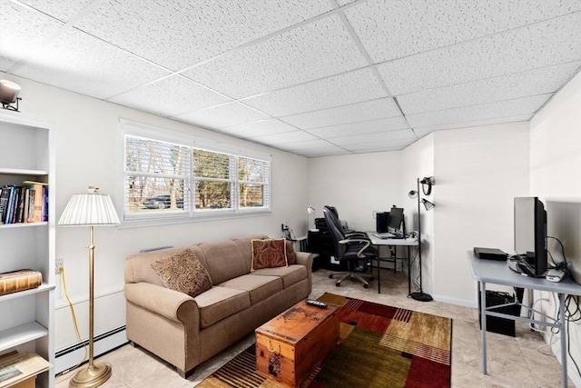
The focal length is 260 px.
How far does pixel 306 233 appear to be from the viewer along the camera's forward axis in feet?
19.2

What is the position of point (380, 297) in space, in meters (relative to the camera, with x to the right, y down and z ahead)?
(1.29, 1.48, 3.75)

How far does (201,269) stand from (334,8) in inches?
99.1

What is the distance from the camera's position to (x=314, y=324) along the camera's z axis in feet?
7.12

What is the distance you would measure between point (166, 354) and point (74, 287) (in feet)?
3.33

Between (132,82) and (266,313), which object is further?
(266,313)

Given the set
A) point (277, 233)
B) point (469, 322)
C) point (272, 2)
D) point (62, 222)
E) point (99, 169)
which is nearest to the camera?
point (272, 2)

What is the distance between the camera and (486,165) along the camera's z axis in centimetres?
334

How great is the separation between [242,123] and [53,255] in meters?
2.20

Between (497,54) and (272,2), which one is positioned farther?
(497,54)

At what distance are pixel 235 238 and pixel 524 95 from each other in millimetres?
3574

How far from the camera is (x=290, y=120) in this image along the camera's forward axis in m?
3.13

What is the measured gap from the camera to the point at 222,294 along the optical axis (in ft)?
8.25

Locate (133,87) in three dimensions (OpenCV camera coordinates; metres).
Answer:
(-1.32, -0.90, 2.21)

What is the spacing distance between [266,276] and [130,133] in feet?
7.15

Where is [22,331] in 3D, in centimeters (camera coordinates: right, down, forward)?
(-189, 97, 185)

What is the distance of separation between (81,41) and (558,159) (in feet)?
12.2

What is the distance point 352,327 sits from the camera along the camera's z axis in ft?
9.44

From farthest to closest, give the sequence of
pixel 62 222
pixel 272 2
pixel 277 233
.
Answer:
pixel 277 233
pixel 62 222
pixel 272 2

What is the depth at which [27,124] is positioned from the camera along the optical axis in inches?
68.8

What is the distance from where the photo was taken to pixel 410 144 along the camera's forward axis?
463cm

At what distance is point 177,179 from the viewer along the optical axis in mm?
3232

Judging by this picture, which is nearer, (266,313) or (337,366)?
(337,366)
